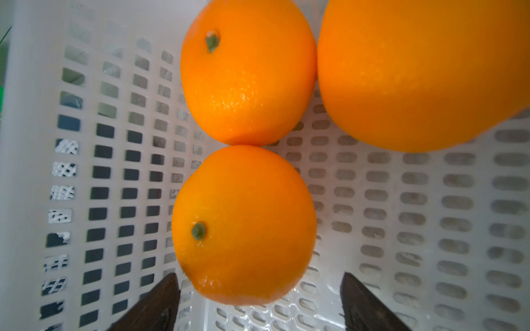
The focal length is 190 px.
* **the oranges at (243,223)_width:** 3 inches
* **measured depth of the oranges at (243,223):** 3 inches
